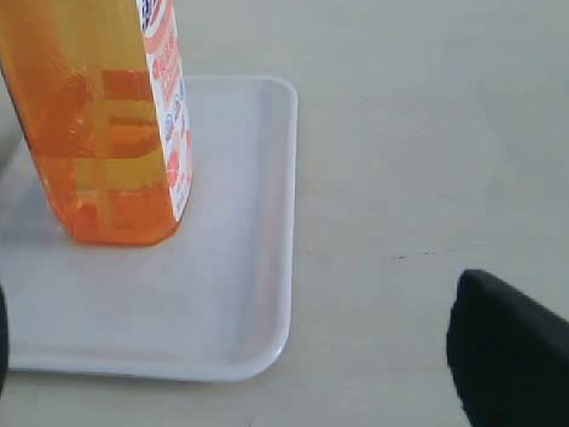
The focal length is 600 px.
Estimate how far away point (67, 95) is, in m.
0.30
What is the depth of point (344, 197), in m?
0.38
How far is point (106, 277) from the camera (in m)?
0.34
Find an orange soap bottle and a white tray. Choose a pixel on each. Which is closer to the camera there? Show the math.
Orange soap bottle: at (87, 93), depth: about 29.6 cm
White tray: at (233, 251), depth: about 35.3 cm
Comparison: 29.6 < 35.3
Closer: orange soap bottle
